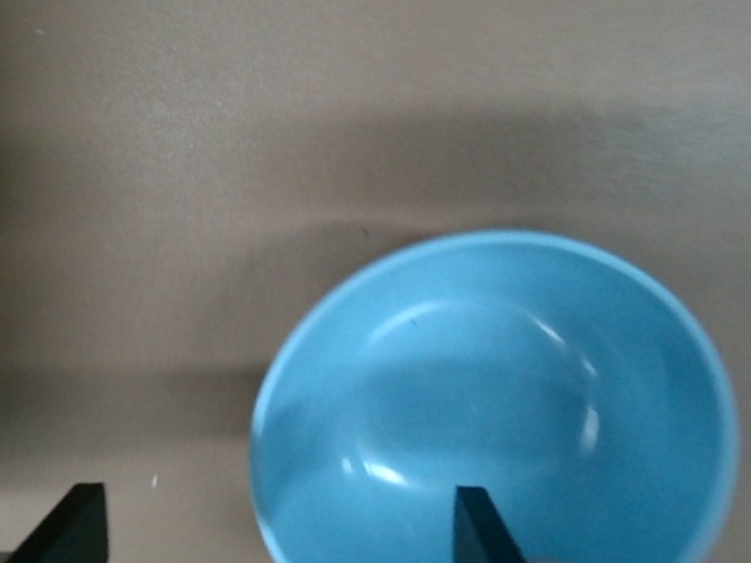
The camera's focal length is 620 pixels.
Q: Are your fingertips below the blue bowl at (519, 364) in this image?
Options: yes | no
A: yes
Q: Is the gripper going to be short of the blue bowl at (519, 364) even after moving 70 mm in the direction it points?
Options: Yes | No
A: No
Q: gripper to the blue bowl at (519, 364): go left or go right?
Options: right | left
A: right
